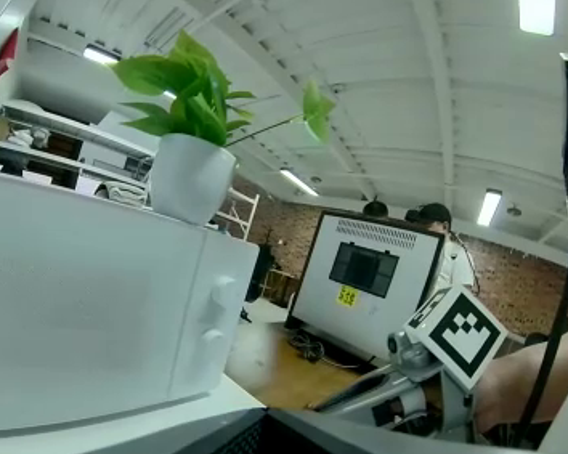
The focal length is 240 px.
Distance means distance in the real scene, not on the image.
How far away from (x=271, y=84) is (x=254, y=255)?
121.88 inches

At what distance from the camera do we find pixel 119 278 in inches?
7.75

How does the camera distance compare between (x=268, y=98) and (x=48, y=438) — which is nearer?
(x=48, y=438)

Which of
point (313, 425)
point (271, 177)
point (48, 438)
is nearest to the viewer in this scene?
point (313, 425)

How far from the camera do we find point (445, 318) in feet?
0.569

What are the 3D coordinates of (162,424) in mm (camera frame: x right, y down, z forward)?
(-154, 244, 215)

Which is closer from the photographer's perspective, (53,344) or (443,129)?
(53,344)

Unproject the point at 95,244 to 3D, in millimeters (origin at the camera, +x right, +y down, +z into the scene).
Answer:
(-164, 7, 179)

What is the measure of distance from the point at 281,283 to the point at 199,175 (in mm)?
4423

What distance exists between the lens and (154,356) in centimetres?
22.9

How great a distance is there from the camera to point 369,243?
78.2 cm

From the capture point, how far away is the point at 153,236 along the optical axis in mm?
223

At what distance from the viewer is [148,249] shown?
0.220 meters

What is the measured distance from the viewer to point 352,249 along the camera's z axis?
0.808m

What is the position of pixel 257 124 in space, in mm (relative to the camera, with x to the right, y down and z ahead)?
(-389, -1632, 3869)

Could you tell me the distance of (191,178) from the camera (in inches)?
9.57

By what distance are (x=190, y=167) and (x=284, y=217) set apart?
4.619 meters

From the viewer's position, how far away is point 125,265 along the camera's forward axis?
0.664ft

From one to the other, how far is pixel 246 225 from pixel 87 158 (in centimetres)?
304.1

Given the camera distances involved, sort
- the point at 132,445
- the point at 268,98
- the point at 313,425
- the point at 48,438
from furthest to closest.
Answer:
the point at 268,98
the point at 48,438
the point at 313,425
the point at 132,445

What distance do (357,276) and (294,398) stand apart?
453mm

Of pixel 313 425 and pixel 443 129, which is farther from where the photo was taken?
pixel 443 129
